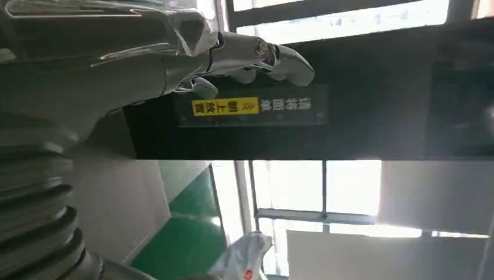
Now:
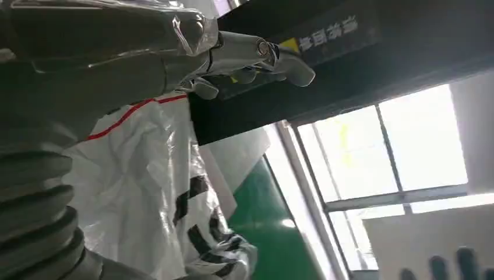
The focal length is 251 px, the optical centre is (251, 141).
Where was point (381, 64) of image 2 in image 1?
[321, 142]
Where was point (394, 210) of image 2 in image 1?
[314, 226]
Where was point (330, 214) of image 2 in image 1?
[259, 219]
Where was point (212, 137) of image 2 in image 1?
[162, 155]
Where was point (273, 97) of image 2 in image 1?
[227, 138]
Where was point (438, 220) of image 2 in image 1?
[347, 243]
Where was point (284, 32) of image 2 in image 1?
[251, 89]
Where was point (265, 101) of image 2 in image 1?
[219, 140]
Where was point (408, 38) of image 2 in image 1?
[345, 130]
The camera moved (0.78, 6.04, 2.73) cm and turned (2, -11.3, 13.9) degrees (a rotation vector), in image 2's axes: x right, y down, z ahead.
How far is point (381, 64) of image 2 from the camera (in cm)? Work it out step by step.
In image 1: (321, 142)
Lens distortion: small
Without the rotation = (321, 142) rotated by (-2, 11.3, -13.9) degrees = (377, 127)
Shift in y = 127 - 64 = 63 px
Pixels from centre = 127 - 141 = -14 px
Depth = (focal length × move down - pixels from centre × move ahead) / shift = (251 × 6.04 - (-14) × 2.73) / 63 = (1516.04 - (-38.22)) / 63 = 1554.26 / 63 = 24.7 cm
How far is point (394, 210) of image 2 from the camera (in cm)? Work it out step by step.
In image 1: (314, 226)
Lens distortion: small
Without the rotation = (314, 226) rotated by (-2, 11.3, -13.9) degrees = (393, 218)
Shift in y = 218 - 210 = 8 px, too small to triangulate
Estimated depth ≈ 177.7 cm
